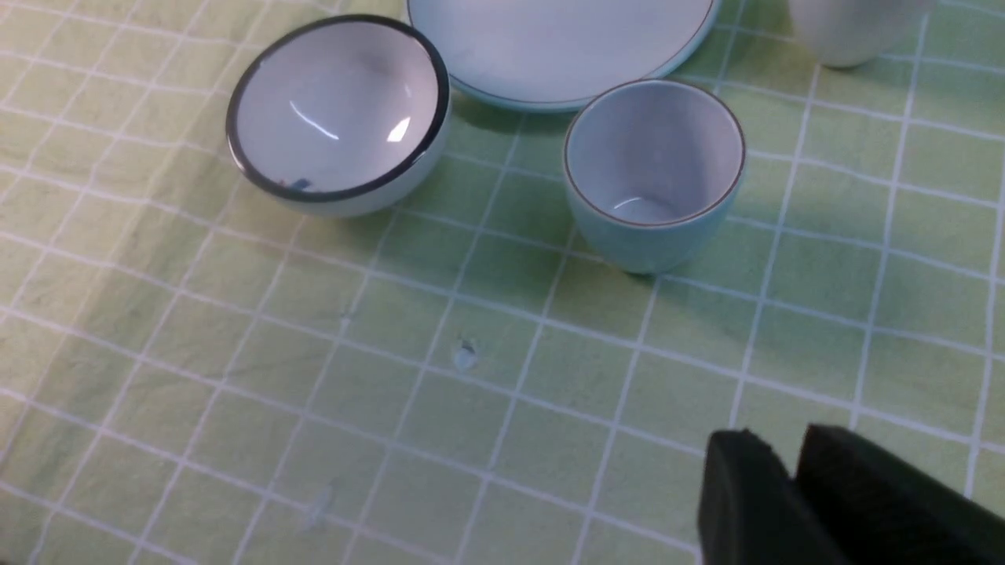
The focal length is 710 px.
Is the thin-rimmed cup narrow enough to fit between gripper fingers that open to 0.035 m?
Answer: No
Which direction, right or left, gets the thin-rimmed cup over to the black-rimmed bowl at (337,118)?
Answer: Left
